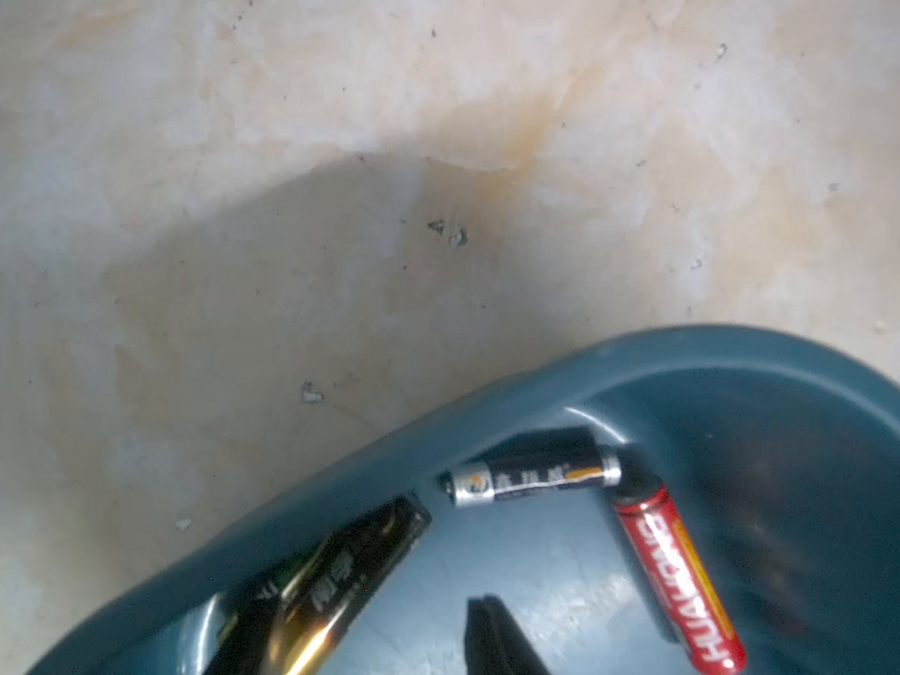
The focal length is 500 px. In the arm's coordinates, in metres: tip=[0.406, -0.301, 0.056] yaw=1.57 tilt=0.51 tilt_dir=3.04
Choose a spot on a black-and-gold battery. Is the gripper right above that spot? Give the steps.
Black-and-gold battery: pixel (347, 586)
Where the gripper would land: (385, 569)
Offset right in the picture: about -0.009 m
Offset up in the picture: about -0.003 m
Picture right, in the arm's axes = (cos(yaw), sin(yaw)) = (cos(1.57), sin(1.57)) = (0.001, 1.000)
Picture up, in the arm's axes = (-sin(yaw), cos(yaw)) = (-1.000, 0.001)
Move = offset right * picture right + offset up * picture up = -0.009 * (0.001, 1.000) + (-0.003) * (-1.000, 0.001) = (0.003, -0.009) m
Target = tip + move = (0.406, -0.301) + (0.003, -0.009) = (0.409, -0.310) m
Distance to move = sqrt(0.003^2 + (-0.009)^2) = 0.009 m
Lined up (within 0.02 m)? 0.009 < 0.02, so yes
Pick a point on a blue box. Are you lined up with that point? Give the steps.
Blue box: pixel (810, 385)
Where the gripper would land: (385, 569)
Offset right in the picture: about 0.057 m
Offset up in the picture: about 0.044 m
Picture right, in the arm's axes = (cos(yaw), sin(yaw)) = (cos(1.57), sin(1.57)) = (0.001, 1.000)
Picture up, in the arm's axes = (-sin(yaw), cos(yaw)) = (-1.000, 0.001)
Move = offset right * picture right + offset up * picture up = 0.057 * (0.001, 1.000) + 0.044 * (-1.000, 0.001) = (-0.044, 0.057) m
Target = tip + move = (0.406, -0.301) + (-0.044, 0.057) = (0.362, -0.244) m
Distance to move = sqrt((-0.044)^2 + 0.057^2) = 0.072 m
Lined up (within 0.02 m)? 0.072 >= 0.02, so no
